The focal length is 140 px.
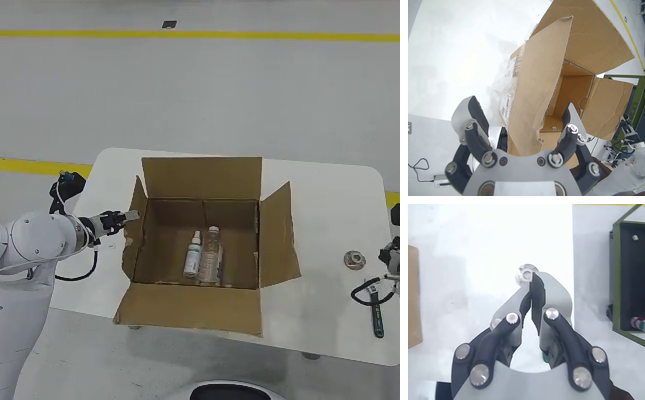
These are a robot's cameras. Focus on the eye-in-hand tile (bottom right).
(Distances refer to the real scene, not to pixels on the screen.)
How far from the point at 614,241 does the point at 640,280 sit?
0.29 m

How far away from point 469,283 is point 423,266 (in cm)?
12.9

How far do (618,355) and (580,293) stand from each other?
48.7 cm

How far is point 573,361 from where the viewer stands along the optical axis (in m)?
0.07

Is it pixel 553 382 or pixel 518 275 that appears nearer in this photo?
pixel 553 382

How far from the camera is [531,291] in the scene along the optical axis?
4.69 inches

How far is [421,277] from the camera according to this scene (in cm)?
33.9

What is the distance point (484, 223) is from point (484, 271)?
0.12 m

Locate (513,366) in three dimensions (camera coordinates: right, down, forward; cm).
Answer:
(-3.3, 14.8, 33.7)

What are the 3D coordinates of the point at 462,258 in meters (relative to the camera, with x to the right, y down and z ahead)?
(-0.160, -0.106, 0.326)

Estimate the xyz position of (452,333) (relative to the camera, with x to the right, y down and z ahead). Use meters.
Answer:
(-0.180, 0.075, 0.344)

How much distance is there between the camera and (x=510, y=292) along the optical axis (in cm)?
32.3

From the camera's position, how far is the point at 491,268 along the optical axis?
322 mm

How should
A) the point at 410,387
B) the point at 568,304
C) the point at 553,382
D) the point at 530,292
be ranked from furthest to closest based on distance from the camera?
the point at 410,387
the point at 530,292
the point at 568,304
the point at 553,382

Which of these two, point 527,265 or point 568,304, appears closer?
point 568,304

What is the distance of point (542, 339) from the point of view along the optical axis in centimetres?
9.3

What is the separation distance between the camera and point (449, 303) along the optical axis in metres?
0.34

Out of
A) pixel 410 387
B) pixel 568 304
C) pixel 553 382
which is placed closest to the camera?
pixel 553 382

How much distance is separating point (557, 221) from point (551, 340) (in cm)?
30.4

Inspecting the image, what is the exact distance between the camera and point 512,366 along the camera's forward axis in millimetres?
337

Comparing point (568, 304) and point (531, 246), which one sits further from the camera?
point (531, 246)

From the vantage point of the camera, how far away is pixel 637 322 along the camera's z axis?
72.6cm

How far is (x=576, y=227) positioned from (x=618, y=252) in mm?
323
